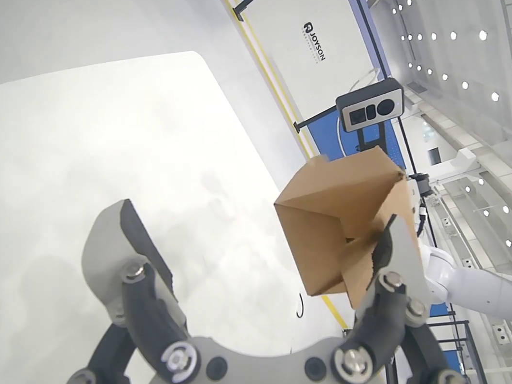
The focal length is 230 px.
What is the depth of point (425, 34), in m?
5.252
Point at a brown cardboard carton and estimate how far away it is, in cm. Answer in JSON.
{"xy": [335, 207], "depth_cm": 14.7}
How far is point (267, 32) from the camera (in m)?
2.534
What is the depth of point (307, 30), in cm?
240.2
